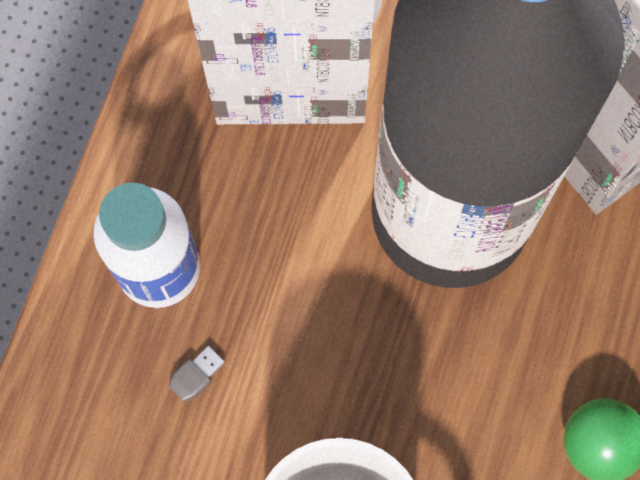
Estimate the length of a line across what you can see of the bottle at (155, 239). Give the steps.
Physical size ≈ 4.3 cm
Endpoints: (106, 264), (187, 224)
Size in the image = √((187 − 106)² + (264 − 224)²) = 90 px
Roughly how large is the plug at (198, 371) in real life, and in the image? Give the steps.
Physical size ≈ 2.9 cm
Endpoints: (176, 393), (216, 354)
Size in the image = √((216 − 176)² + (393 − 354)²) = 56 px
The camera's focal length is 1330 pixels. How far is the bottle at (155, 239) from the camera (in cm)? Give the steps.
Depth = focal length × physical size ÷ size in the image = 1330 × 4.3 ÷ 90 = 63.5 cm
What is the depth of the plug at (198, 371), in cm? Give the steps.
Depth = focal length × physical size ÷ size in the image = 1330 × 2.9 ÷ 56 = 68.9 cm
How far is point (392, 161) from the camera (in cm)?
58.4
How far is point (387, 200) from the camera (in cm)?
64.0
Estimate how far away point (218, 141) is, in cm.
73.8
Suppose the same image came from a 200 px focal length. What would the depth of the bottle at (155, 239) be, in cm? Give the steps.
Depth = focal length × physical size ÷ size in the image = 200 × 4.3 ÷ 90 = 9.6 cm
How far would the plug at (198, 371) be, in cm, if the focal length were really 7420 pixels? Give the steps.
Depth = focal length × physical size ÷ size in the image = 7420 × 2.9 ÷ 56 = 384.2 cm
